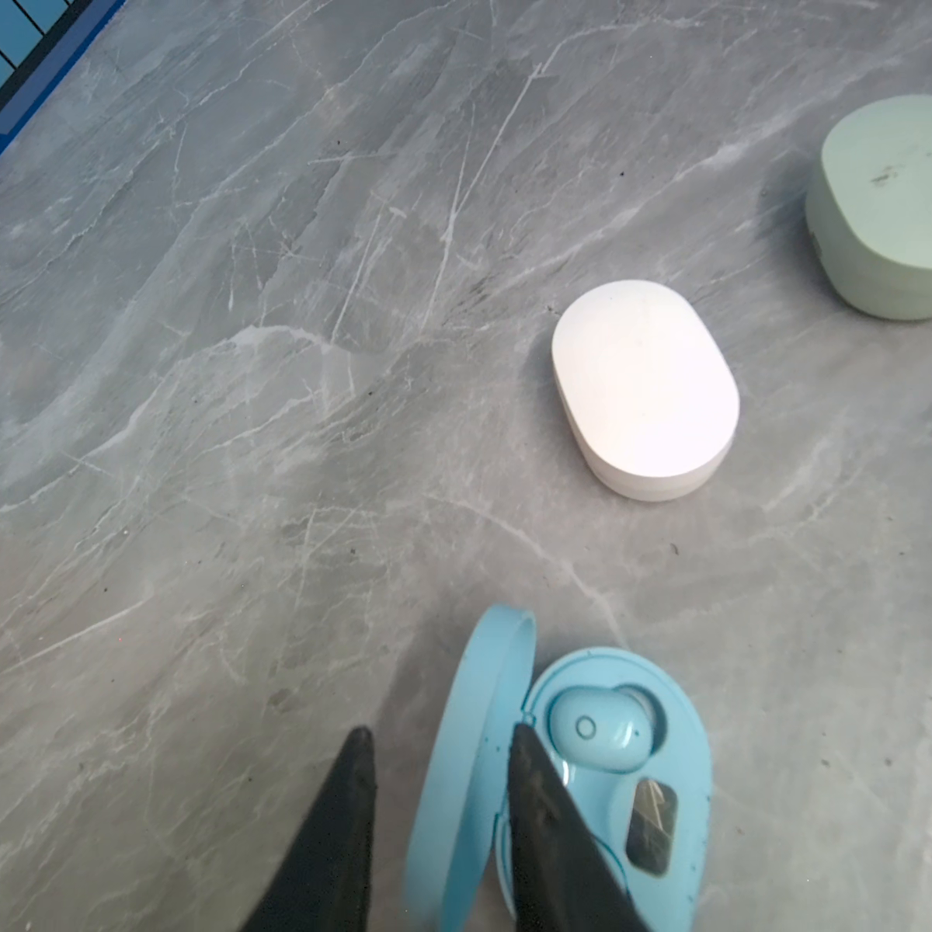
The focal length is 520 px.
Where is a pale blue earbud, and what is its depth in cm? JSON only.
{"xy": [597, 727], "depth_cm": 11.2}
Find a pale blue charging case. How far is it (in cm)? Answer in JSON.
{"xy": [673, 806], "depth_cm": 10.5}
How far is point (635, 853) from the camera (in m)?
0.102
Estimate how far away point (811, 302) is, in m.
0.158
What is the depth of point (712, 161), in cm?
18.9
